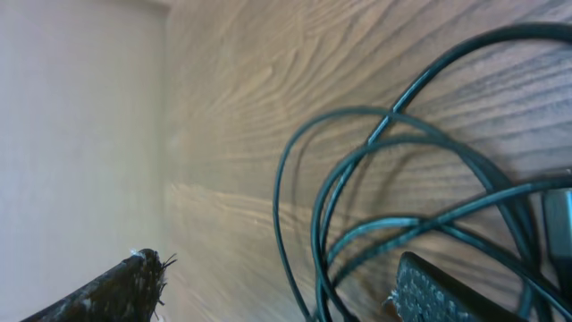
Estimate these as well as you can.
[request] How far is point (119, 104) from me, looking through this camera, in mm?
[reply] 634
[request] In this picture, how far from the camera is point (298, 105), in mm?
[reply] 233
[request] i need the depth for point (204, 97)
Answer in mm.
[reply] 429
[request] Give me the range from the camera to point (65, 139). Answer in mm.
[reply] 577
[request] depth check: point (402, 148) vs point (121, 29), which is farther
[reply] point (121, 29)
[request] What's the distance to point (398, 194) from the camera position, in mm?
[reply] 157
